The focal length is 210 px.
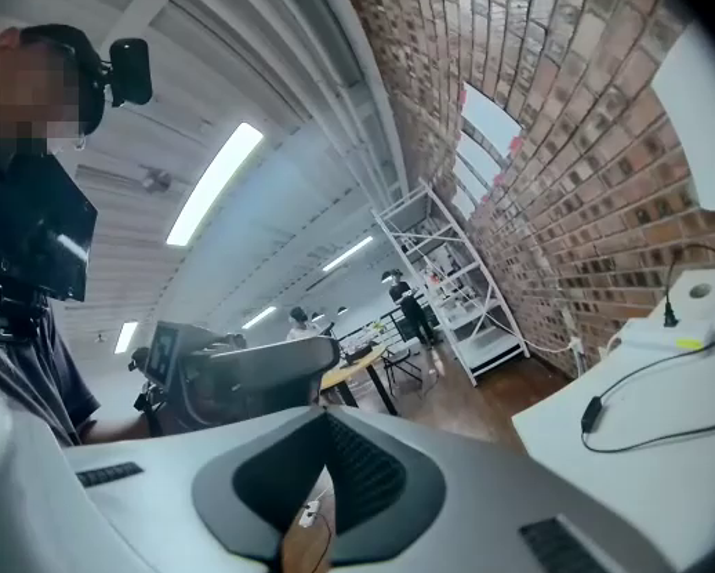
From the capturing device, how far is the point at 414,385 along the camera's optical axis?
245.0 centimetres

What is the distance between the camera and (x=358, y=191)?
3.117 meters

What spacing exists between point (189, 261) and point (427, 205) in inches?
125.55

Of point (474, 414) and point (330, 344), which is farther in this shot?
point (474, 414)

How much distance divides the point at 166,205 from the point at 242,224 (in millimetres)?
1022

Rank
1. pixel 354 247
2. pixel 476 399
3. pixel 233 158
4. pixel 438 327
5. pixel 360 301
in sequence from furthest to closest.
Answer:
pixel 360 301 → pixel 354 247 → pixel 438 327 → pixel 476 399 → pixel 233 158

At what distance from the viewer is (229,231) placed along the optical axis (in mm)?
2402

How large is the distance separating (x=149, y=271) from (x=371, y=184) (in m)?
3.229

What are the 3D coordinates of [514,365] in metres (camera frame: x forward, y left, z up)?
(1.632, -1.448, -0.686)

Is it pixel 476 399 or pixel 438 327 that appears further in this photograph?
pixel 438 327

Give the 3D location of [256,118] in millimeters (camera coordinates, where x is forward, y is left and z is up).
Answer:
(1389, 817, 1481)

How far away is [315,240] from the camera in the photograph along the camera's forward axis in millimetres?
3343

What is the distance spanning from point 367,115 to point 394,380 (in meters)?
3.290

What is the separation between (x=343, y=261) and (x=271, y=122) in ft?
9.883

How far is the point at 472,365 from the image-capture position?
6.004 feet

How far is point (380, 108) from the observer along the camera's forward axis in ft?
5.022

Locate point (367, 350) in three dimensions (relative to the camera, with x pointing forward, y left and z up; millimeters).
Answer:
(2070, -114, -647)

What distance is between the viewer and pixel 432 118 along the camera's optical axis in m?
1.031

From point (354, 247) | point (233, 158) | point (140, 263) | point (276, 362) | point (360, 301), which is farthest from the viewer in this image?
point (360, 301)

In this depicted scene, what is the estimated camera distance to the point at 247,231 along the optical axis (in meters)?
2.640

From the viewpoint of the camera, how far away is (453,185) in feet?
4.734

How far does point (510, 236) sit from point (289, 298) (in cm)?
428.2

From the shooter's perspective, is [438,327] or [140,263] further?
[438,327]
